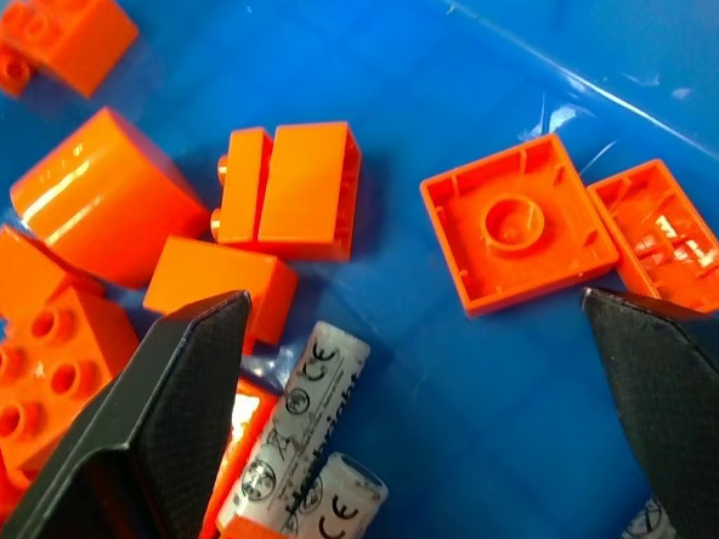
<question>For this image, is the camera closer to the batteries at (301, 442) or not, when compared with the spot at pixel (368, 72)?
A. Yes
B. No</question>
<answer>A.</answer>
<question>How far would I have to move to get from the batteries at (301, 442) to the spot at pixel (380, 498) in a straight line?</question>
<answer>2.0 cm</answer>
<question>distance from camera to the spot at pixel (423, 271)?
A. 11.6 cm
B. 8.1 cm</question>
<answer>A.</answer>
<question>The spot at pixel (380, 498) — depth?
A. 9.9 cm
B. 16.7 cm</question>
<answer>A.</answer>
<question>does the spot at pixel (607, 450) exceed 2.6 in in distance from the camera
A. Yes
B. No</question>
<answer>A.</answer>
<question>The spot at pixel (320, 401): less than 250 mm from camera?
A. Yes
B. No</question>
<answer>A.</answer>
